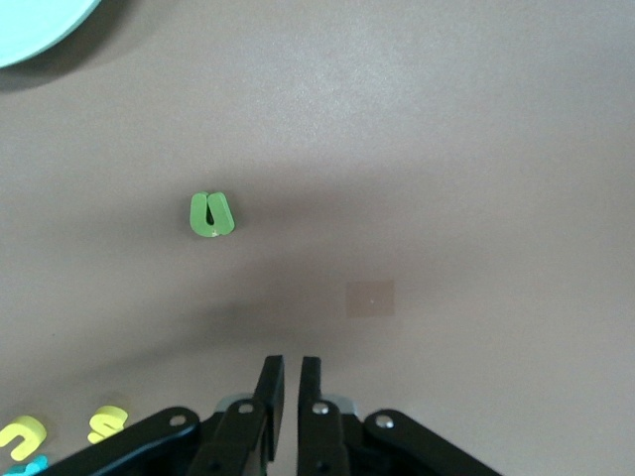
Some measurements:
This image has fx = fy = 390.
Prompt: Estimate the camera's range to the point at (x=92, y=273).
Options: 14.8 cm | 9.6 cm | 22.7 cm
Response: 22.7 cm

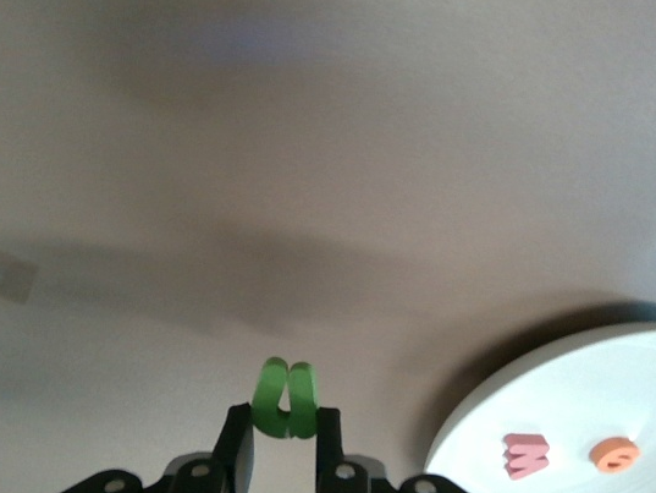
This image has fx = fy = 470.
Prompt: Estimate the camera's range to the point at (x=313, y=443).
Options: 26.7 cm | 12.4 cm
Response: 26.7 cm

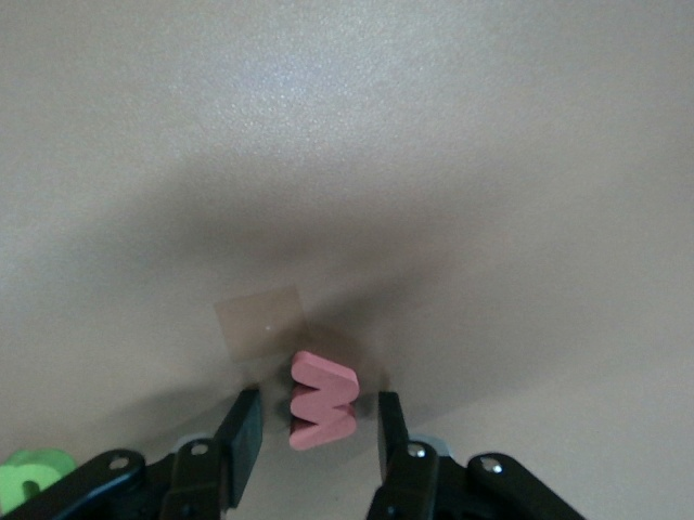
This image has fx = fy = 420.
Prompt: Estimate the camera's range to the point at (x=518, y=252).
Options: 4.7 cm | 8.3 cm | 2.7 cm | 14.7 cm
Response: 14.7 cm

